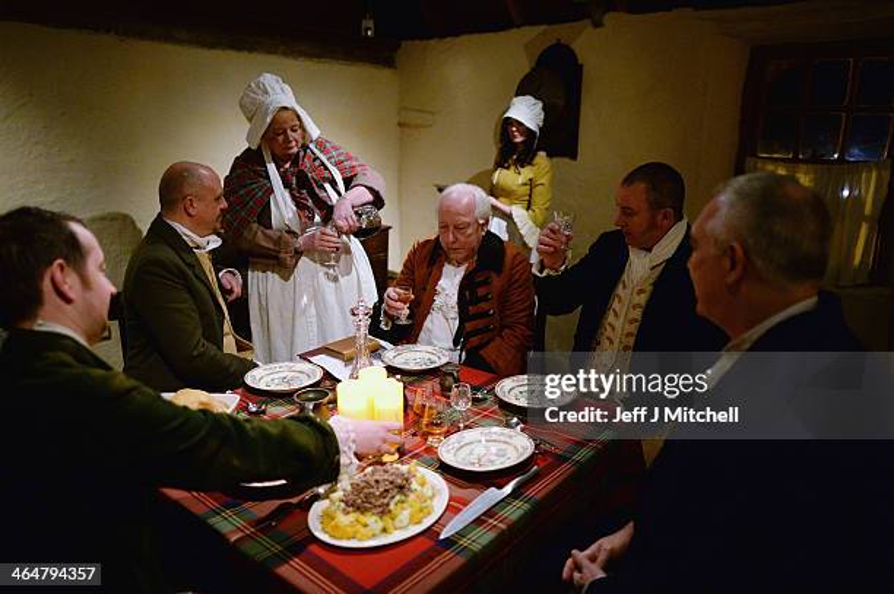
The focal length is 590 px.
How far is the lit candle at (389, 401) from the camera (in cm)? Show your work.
Edges: (389, 378), (389, 422)
Real size ≈ 13.7 cm
Size in the image = 422 - 378 = 44 px
Distance from the camera = focal length × real size / size in the image = 590 × 13.7 / 44 = 183.7 cm
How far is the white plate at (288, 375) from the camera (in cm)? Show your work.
Edges: (243, 380), (323, 374)
Real size ≈ 32.0 cm
Size in the image = √((323 - 243)² + (380 - 374)²) = 80 px
Distance from the camera = focal length × real size / size in the image = 590 × 32.0 / 80 = 236.0 cm
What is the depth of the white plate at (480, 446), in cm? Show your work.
Edges: (436, 452), (535, 446)
Real size ≈ 30.3 cm
Size in the image = √((535 - 436)² + (452 - 446)²) = 99 px
Distance from the camera = focal length × real size / size in the image = 590 × 30.3 / 99 = 180.6 cm
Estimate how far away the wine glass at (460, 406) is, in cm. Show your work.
Edges: (460, 382), (461, 429)
Real size ≈ 16.1 cm
Size in the image = √((461 - 460)² + (429 - 382)²) = 47 px
Distance from the camera = focal length × real size / size in the image = 590 × 16.1 / 47 = 202.1 cm
